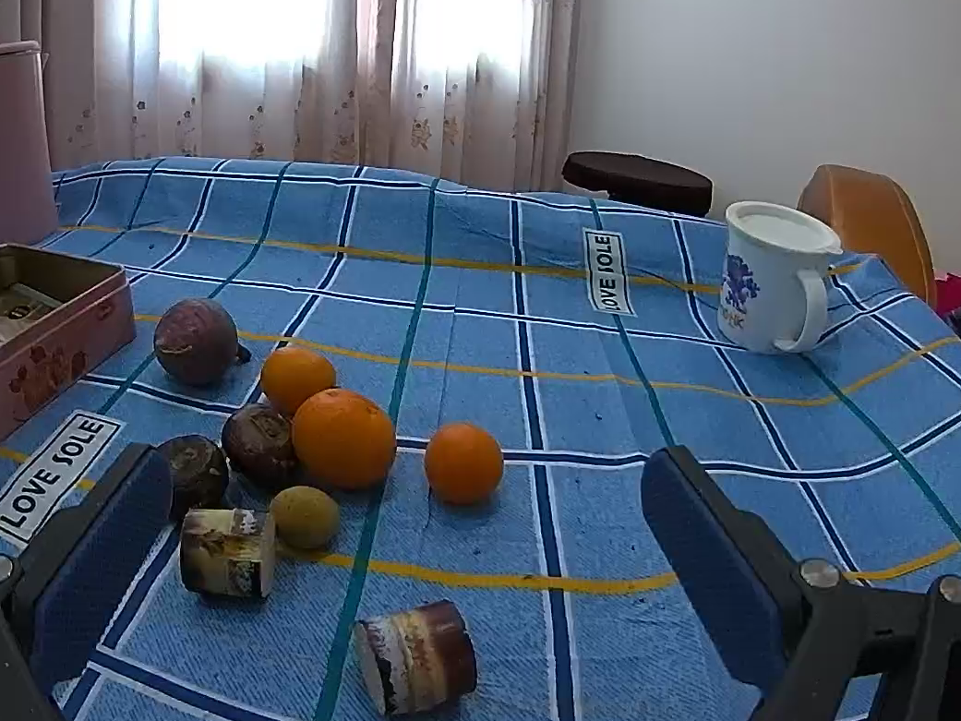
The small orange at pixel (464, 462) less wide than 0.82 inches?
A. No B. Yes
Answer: A
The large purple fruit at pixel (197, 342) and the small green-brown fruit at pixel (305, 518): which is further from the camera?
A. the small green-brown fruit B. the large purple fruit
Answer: B
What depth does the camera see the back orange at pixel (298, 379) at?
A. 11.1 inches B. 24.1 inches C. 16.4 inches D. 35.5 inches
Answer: A
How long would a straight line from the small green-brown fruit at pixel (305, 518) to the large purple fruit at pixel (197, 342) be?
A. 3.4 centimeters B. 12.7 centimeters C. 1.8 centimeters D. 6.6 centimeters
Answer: B
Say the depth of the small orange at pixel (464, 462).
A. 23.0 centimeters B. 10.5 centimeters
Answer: A
